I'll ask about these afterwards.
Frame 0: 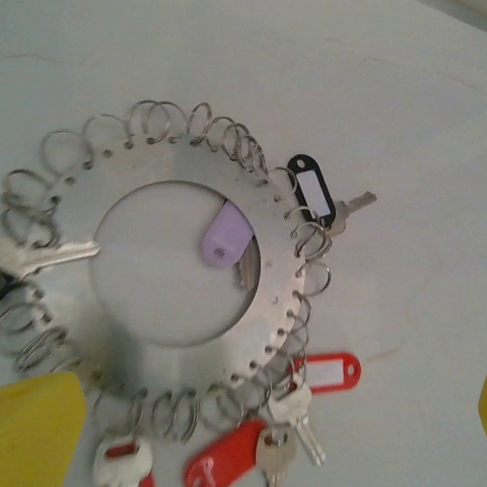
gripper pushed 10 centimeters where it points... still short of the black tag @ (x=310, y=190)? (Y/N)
Y.

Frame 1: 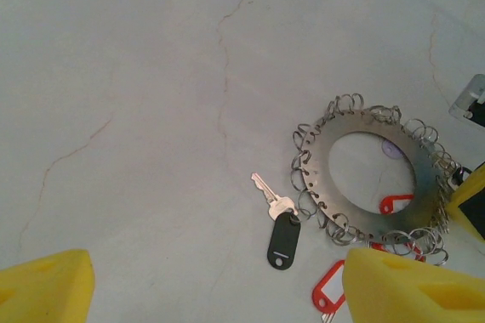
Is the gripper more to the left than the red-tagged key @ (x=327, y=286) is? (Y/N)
Y.

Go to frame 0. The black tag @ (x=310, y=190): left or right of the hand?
Right.

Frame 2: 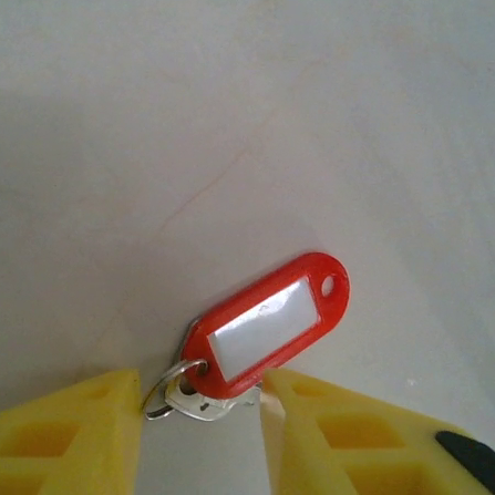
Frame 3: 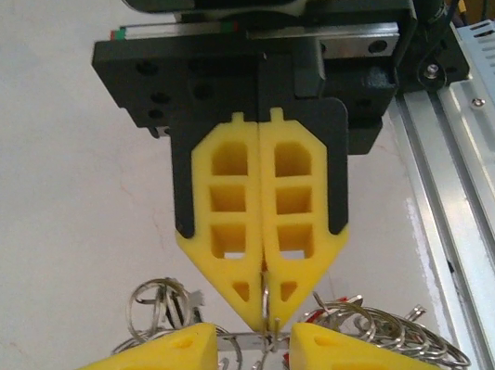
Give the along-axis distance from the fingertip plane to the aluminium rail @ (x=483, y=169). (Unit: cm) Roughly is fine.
About 21 centimeters.

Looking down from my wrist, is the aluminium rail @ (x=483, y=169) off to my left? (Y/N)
N.

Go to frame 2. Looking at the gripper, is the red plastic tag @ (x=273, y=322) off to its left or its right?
Right.

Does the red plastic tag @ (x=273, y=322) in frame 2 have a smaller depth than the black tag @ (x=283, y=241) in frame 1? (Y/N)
Y.

